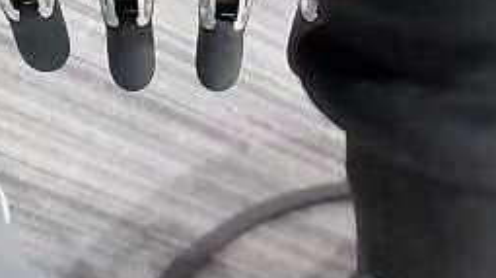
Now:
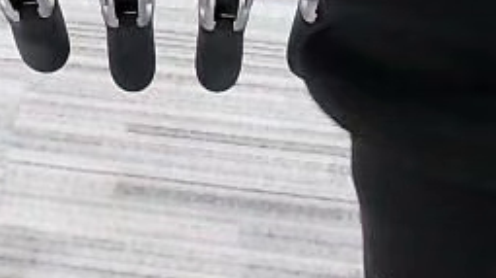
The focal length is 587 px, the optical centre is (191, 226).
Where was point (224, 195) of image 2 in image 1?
out of view
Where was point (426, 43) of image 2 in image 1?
on the gripper
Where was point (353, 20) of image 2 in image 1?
on the gripper
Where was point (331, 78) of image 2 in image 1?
on the gripper
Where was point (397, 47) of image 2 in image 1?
on the gripper
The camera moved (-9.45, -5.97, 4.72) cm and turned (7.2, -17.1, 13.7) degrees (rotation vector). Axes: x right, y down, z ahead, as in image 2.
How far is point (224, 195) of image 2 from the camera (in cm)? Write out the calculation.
In image 1: out of view, so can't triangulate
Depth by eye: about 60.4 cm
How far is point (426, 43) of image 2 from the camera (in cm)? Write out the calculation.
In image 1: it moves with the camera, so can't triangulate
Depth by eye: about 5.5 cm
